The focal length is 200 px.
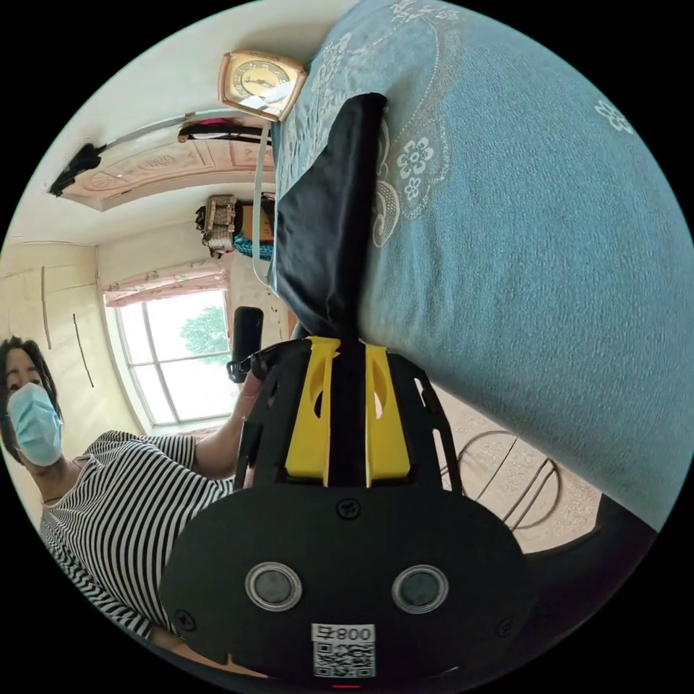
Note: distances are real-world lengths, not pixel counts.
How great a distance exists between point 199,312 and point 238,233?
58.61 inches

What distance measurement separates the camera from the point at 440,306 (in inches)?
4.53

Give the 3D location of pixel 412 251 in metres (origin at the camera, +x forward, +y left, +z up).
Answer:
(0.131, -0.044, 0.073)

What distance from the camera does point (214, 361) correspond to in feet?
9.570

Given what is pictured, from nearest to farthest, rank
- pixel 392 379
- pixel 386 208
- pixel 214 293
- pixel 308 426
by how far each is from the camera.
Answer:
pixel 308 426 → pixel 392 379 → pixel 386 208 → pixel 214 293

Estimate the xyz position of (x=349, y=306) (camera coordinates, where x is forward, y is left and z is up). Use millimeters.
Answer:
(201, 1, 49)

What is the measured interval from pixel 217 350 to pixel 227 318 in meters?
0.615

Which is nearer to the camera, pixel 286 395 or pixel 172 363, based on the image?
pixel 286 395

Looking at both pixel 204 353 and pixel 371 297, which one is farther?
pixel 204 353

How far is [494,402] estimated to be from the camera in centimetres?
8.6

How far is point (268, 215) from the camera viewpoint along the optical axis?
180.6cm

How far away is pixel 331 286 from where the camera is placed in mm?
203

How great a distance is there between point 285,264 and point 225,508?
16.19 inches

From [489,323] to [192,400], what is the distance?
13.622 feet

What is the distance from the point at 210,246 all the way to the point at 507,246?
2.451 meters

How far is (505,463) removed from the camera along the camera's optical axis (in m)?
0.520

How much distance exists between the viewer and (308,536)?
3.8 cm

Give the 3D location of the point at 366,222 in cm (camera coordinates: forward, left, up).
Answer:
(16.9, -1.6, 12.5)

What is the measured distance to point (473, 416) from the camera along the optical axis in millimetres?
636

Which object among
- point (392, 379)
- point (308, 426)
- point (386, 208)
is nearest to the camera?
point (308, 426)

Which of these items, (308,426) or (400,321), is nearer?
(308,426)

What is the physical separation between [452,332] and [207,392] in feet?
12.985

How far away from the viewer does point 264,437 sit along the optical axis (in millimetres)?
68
